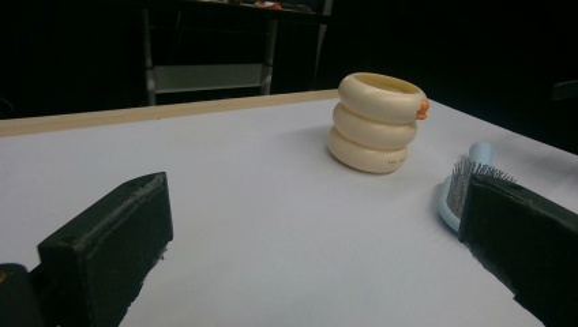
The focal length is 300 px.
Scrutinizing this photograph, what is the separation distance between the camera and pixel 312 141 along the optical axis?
1.358 ft

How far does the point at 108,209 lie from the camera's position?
2.50 inches

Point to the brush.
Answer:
(464, 184)

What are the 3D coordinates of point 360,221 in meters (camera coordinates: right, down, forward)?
(0.068, 0.055, 0.282)

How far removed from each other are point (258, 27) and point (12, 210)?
5.902 feet

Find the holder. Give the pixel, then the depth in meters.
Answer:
(376, 123), 0.325 meters

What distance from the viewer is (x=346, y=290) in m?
0.212

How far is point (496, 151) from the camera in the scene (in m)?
0.489

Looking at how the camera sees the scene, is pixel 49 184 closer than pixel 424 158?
Yes

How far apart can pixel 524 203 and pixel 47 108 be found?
152.3 cm

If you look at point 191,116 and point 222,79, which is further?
point 222,79

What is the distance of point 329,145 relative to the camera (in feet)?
1.237

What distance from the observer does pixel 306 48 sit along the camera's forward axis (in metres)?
2.350

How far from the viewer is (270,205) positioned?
282 millimetres

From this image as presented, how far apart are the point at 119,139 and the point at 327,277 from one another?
0.912 feet

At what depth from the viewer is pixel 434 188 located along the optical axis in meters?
0.355

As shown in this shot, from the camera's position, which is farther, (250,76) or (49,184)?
(250,76)

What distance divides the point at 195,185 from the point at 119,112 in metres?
0.209

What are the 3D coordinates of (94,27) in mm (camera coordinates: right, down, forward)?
(-729, -509, 1099)
